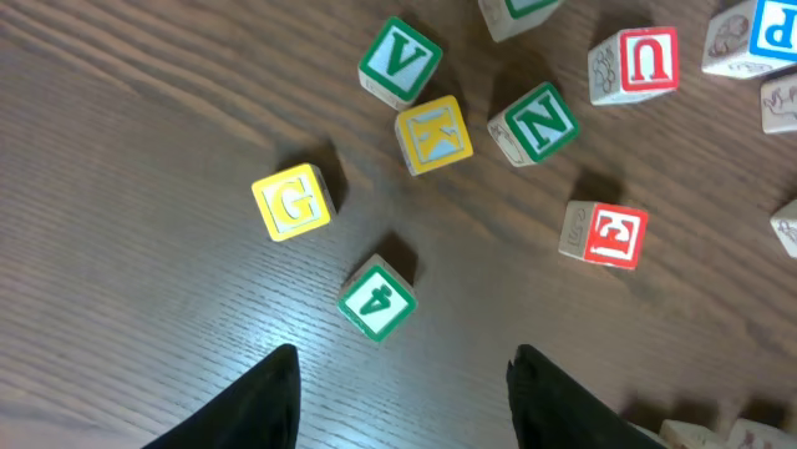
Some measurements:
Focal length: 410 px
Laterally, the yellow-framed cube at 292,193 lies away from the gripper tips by 5.1 cm to the left.
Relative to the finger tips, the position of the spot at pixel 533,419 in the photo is lower.
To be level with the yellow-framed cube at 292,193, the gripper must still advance 10.8 cm.
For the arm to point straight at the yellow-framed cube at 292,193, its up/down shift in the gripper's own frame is 0.1 cm up.
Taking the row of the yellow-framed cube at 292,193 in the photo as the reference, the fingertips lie below it.
